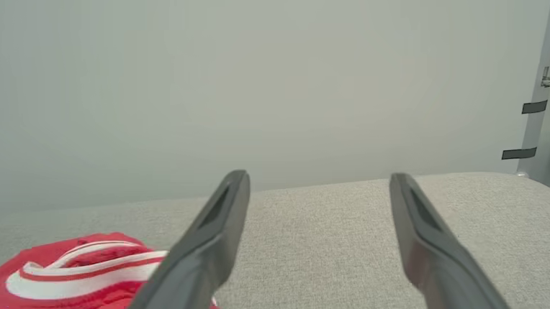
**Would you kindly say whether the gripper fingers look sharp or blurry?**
Somewhat blurry

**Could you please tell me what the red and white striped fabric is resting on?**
The red and white striped fabric is resting on a pale speckled surface.

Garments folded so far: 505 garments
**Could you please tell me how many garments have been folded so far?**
505 garments

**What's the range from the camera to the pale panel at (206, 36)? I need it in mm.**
590

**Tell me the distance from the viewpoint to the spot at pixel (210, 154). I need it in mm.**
685

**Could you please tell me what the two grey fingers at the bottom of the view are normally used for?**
Gripping and picking up objects

